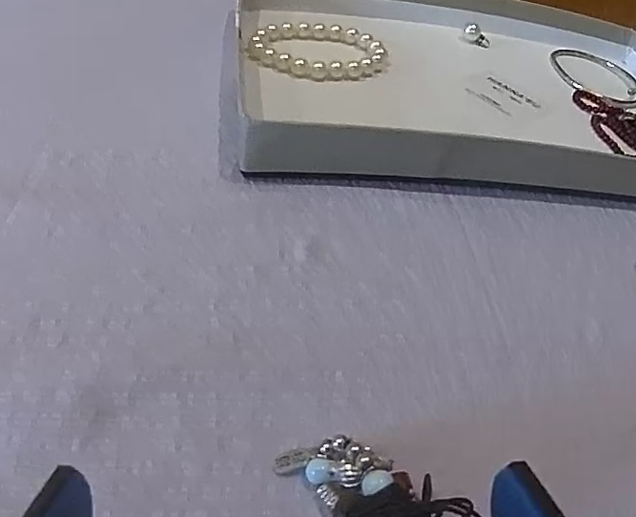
the spot at [457, 91] range from camera = 30.9 centimetres.
the spot at [396, 482]-to-spot at [595, 6] depth gap = 30.4 centimetres.
further back: the spot at [470, 511] or the spot at [104, 348] = The spot at [104, 348].
Euclidean the spot at [595, 6]–the spot at [104, 348] = 48.7 centimetres.
the spot at [376, 352] z distance from camera = 18.0 centimetres.
spatial distance the spot at [457, 91] to the spot at [470, 511] = 23.8 centimetres.
camera range to the spot at [177, 411] = 15.7 centimetres.
